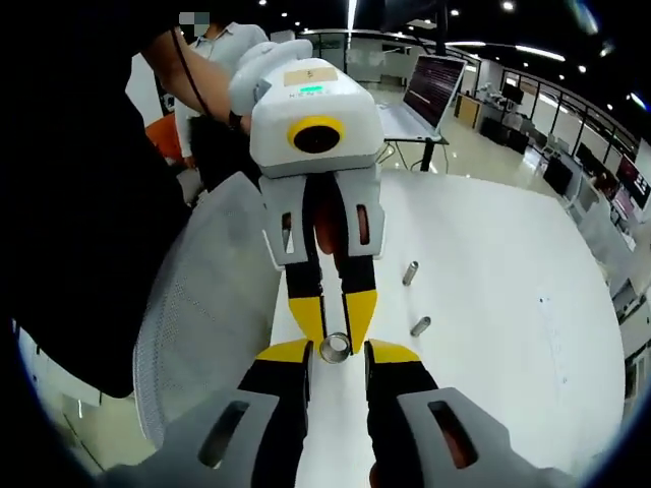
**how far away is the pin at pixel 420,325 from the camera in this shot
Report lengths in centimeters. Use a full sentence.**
The camera depth at the pin at pixel 420,325 is 27.5 centimetres.

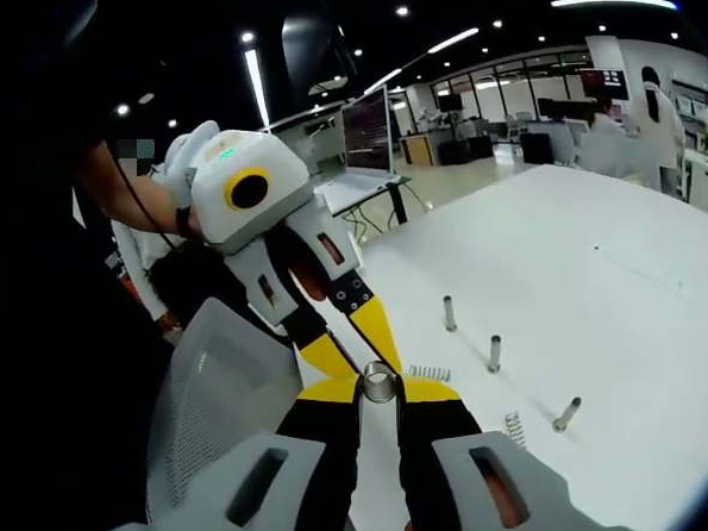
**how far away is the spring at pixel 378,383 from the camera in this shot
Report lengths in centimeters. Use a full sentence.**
The camera depth at the spring at pixel 378,383 is 11.0 centimetres.

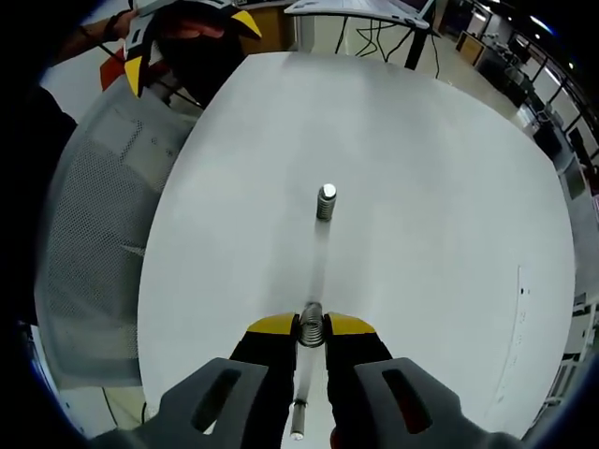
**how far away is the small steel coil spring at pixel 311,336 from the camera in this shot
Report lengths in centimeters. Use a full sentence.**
The camera depth at the small steel coil spring at pixel 311,336 is 10.0 centimetres.

